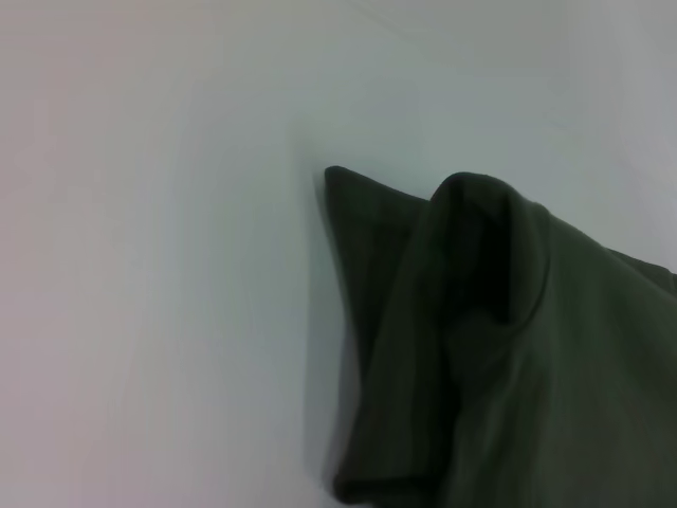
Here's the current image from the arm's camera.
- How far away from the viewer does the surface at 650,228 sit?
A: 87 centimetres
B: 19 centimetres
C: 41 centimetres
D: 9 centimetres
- C
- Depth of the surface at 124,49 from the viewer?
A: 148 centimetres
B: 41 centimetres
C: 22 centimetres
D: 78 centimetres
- C
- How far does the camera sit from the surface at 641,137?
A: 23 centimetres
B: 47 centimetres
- B
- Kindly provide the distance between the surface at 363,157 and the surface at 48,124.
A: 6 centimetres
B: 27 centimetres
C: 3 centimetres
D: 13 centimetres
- D
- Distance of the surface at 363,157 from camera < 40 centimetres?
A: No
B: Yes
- B
